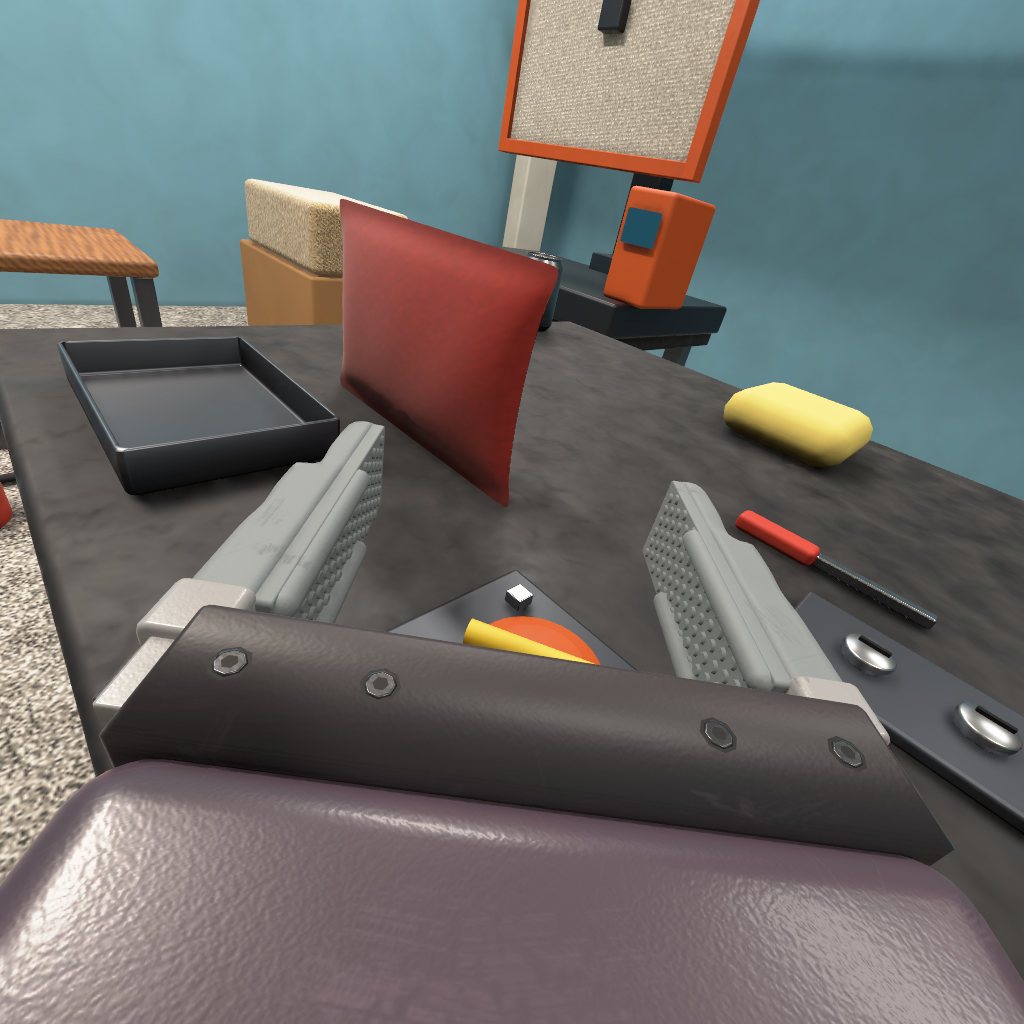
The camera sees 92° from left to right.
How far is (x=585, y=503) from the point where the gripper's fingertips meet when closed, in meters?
0.282

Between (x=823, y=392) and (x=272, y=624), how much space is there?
453.2 cm

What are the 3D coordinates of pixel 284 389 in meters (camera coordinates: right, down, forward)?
(-0.215, -0.116, 0.462)

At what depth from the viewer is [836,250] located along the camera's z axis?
11.435 feet

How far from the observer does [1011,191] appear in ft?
9.314

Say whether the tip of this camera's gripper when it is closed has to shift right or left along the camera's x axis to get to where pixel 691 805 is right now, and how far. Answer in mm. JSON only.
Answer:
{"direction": "right", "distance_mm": 17}

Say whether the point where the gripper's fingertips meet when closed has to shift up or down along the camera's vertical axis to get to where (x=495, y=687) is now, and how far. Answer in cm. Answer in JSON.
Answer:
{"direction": "down", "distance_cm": 2.9}

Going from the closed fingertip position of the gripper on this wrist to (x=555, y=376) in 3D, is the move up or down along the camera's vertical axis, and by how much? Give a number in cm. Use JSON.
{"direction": "up", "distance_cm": 19.6}

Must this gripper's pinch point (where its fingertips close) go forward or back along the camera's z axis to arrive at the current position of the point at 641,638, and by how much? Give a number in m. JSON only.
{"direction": "forward", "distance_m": 0.149}

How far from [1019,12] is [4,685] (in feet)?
17.012

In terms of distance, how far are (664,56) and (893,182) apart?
8.265 ft

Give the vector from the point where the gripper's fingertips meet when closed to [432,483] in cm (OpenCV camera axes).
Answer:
(-7.0, -1.8, 25.5)

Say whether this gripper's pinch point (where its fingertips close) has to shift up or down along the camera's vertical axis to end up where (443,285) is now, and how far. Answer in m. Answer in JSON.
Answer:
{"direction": "up", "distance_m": 0.163}

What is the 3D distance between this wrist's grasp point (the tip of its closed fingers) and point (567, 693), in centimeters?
9.5

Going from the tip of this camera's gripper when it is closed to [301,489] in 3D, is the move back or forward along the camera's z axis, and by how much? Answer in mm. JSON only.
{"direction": "back", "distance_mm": 47}

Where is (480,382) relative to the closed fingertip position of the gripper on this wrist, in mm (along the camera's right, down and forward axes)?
(-27, -89, 206)

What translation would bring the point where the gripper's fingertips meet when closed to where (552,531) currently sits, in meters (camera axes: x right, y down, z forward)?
(0.028, 0.022, 0.229)

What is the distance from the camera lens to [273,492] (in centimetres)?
10.4

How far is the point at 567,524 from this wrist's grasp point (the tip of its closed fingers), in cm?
24.6

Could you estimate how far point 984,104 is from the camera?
111.27 inches
